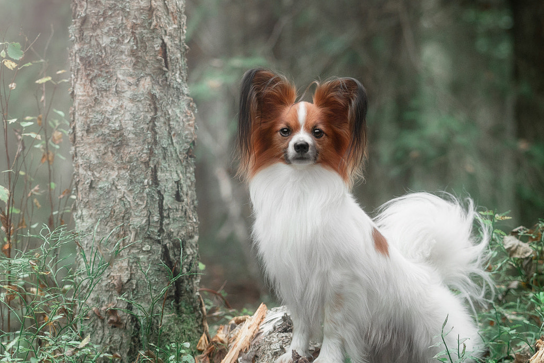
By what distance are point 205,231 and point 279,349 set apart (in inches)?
215

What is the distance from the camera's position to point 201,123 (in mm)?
8580

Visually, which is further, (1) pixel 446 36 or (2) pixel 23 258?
(1) pixel 446 36

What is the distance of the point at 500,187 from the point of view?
6066 millimetres

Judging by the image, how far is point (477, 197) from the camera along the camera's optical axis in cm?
594

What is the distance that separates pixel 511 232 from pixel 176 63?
2.85 m

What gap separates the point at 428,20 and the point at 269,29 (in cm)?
235

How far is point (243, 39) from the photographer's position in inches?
295

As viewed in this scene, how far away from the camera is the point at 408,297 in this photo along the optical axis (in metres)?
3.18

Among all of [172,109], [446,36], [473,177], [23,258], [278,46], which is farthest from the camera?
[446,36]

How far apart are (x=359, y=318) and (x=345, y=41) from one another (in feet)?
15.0

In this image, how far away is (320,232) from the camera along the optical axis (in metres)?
2.86

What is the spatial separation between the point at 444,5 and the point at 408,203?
4.61m

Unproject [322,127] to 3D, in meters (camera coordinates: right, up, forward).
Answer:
(0.27, 0.29, 2.88)

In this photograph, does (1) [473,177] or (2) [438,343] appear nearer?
(2) [438,343]

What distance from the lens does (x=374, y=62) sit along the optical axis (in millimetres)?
6878

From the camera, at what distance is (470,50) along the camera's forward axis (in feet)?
34.2

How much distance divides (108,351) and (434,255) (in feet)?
6.94

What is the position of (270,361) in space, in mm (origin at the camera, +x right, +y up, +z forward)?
(-10, -1016, 3071)

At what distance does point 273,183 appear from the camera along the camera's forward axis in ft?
9.72

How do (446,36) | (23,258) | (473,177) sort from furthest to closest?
(446,36) → (473,177) → (23,258)

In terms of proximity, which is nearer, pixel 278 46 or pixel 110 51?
pixel 110 51

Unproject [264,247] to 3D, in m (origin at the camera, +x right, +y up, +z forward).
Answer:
(-0.04, -0.36, 3.01)
